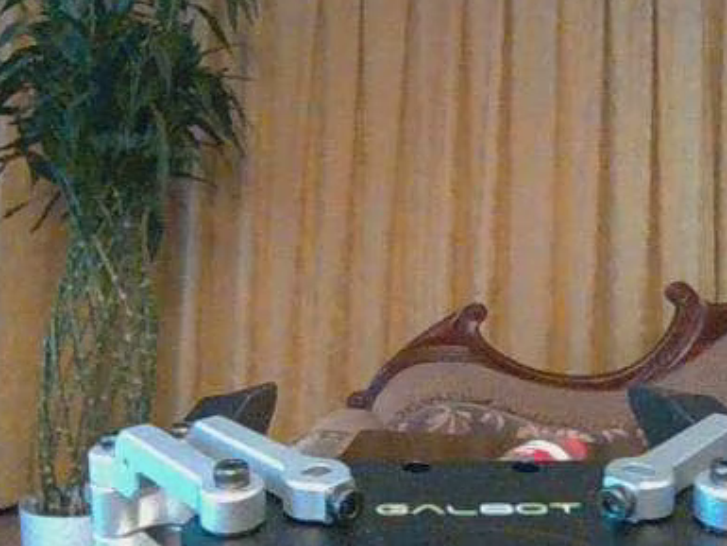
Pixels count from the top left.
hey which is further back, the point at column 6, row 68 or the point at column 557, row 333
The point at column 557, row 333
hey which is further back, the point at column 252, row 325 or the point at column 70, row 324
The point at column 252, row 325
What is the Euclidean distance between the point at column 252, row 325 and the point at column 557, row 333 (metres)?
~1.09 metres
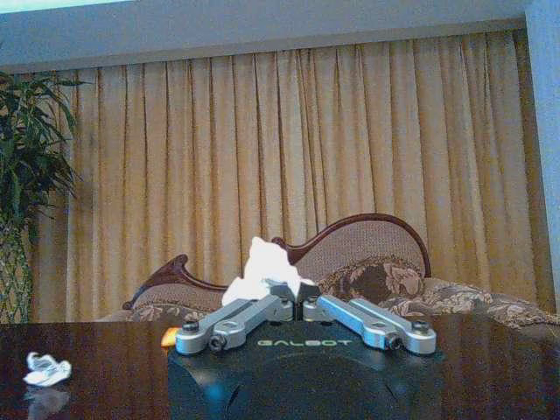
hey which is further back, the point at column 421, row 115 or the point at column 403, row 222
The point at column 421, row 115
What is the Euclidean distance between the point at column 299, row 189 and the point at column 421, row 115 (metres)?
~1.03 metres
